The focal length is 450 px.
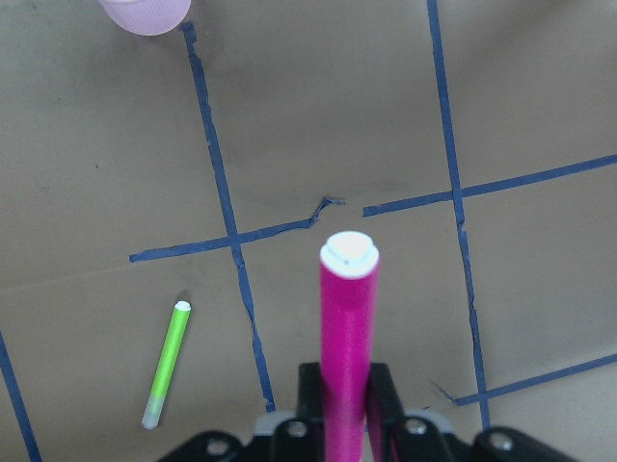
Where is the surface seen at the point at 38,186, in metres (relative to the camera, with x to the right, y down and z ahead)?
(-0.255, -0.039, 0.411)

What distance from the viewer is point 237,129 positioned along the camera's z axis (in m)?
0.43

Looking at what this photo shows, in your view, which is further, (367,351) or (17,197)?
(17,197)

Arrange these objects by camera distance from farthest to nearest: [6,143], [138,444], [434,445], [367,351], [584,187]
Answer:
[584,187]
[138,444]
[6,143]
[367,351]
[434,445]

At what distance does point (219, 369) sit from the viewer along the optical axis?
46.1 centimetres

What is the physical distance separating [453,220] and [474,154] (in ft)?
0.24

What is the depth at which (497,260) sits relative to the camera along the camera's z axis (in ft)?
1.61

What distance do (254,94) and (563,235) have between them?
371 mm

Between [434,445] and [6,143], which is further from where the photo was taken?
[6,143]

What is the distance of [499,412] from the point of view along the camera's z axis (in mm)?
518

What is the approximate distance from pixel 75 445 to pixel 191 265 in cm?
21.9

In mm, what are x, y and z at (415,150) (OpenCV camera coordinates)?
(106, -81, 461)

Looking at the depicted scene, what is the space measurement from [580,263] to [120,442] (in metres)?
0.54

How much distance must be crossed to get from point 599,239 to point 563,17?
0.806 ft

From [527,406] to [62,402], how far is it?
0.51 m

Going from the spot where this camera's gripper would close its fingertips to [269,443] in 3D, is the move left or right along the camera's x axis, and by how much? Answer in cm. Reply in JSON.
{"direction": "left", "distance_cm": 2.2}

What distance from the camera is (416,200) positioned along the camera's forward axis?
0.47 m

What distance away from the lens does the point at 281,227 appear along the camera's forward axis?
0.45 meters

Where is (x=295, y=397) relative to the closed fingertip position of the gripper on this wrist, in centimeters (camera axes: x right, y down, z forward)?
(-3.0, 12.1, 31.7)

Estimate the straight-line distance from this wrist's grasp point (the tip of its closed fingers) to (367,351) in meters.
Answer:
0.03

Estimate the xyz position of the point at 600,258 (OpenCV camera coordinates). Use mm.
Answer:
(329, 35, 510)

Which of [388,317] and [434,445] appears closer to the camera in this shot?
[434,445]

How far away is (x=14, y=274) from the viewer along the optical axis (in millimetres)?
419

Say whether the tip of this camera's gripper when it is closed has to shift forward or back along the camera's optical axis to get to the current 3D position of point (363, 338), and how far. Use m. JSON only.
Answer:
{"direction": "back", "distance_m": 0.031}

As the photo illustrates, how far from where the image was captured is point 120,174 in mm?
421

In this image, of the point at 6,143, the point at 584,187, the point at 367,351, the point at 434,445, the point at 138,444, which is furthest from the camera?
the point at 584,187

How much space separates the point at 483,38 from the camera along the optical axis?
1.493 ft
